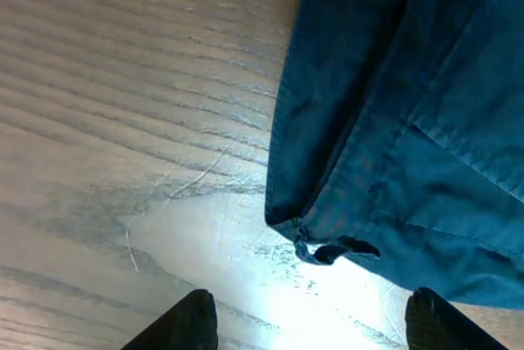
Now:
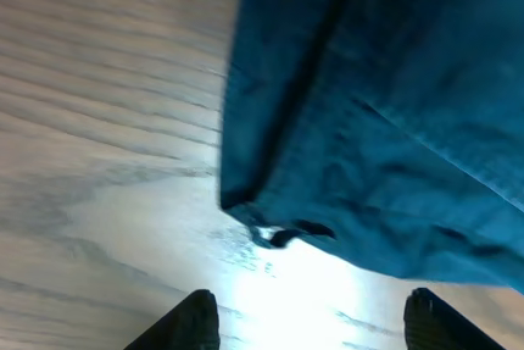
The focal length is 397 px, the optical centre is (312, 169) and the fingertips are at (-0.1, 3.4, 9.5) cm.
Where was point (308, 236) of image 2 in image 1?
[353, 254]
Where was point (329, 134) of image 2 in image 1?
[376, 153]
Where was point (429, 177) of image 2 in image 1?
[475, 198]
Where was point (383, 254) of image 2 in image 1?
[426, 274]
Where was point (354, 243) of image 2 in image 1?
[397, 261]
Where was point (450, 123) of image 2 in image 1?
[497, 146]
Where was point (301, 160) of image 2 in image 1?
[348, 177]
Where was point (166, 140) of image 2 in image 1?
[220, 158]
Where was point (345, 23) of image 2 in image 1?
[396, 47]
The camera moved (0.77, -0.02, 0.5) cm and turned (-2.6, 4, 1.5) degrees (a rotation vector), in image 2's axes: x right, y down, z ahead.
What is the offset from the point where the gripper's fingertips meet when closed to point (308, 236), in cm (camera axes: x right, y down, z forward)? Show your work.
Same point in image 1: (353, 254)
Lens distortion: small
With the camera's turn undone = (353, 254) rotated by (2.6, -4, -1.5) degrees = (327, 234)
Shift in x = 327 - 308 = 19 px
Pixels from centre = 327 - 312 = 15 px
Depth = (focal length × move right - pixels from centre × move ahead) / shift = (397 × 0.77 - 15 × 0.5) / 19 = (305.69 - 7.5) / 19 = 298.19 / 19 = 15.7 cm
Right of the camera = (x - centre x) × depth / focal length = (308 - 312) × 15.7 / 397 = -0.2 cm
Down from the camera = (y - centre y) × depth / focal length = (236 - 169) × 15.7 / 397 = 2.6 cm
From the fingertips = (right, down, depth) - fingertips = (-0.2, 2.6, 15.7) - (-0.1, 3.4, 9.5) = (-0.1, -0.8, 6.2) cm
Between the fingers? no
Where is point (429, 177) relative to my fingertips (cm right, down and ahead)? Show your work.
Same point in image 1: (475, 198)
Lens distortion: small
With the camera's turn undone = (475, 198) rotated by (2.6, -4, -1.5) degrees = (444, 176)
Shift in x = 444 - 429 = 15 px
Pixels from centre = 444 - 312 = 132 px
Depth = (focal length × move right - pixels from centre × move ahead) / shift = (397 × 0.77 - 132 × 0.5) / 15 = (305.69 - 66) / 15 = 239.69 / 15 = 16.0 cm
Right of the camera = (x - centre x) × depth / focal length = (429 - 312) × 16.0 / 397 = 4.7 cm
Down from the camera = (y - centre y) × depth / focal length = (177 - 169) × 16.0 / 397 = 0.3 cm
From the fingertips = (right, down, depth) - fingertips = (4.7, 0.3, 16.0) - (-0.1, 3.4, 9.5) = (4.8, -3.1, 6.5) cm
Between the fingers? no
